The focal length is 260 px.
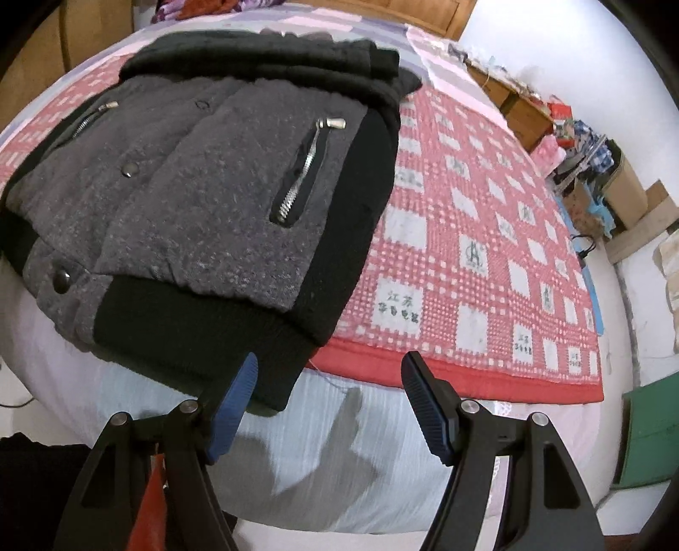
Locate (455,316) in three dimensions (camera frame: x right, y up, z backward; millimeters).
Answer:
(102, -25, -200)

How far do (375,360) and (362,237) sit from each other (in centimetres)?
8.2

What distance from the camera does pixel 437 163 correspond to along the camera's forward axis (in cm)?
29.5

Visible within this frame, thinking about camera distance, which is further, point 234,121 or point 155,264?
point 234,121

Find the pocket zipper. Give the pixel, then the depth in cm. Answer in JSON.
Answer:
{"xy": [301, 178], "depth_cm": 17.9}

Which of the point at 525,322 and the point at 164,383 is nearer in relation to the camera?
the point at 164,383

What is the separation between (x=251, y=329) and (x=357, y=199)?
0.12 meters

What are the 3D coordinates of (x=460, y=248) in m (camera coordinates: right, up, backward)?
(0.123, 0.037, -0.232)

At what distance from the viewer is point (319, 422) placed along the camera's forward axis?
0.15 metres

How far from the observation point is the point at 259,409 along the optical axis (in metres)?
0.14

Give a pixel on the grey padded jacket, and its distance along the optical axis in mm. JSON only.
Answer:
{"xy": [204, 204], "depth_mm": 143}

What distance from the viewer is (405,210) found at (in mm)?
233

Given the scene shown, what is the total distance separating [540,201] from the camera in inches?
15.14

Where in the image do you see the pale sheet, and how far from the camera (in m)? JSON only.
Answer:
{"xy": [323, 428], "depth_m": 0.145}

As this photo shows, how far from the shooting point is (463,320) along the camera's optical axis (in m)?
0.20

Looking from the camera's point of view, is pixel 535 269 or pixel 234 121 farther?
pixel 535 269

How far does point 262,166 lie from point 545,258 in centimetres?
39.0

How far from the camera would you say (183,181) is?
14.9cm

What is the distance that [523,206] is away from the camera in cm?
33.7

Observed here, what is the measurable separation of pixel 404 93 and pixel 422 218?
0.763ft

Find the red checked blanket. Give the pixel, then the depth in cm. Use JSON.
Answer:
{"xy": [475, 237], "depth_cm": 24.7}
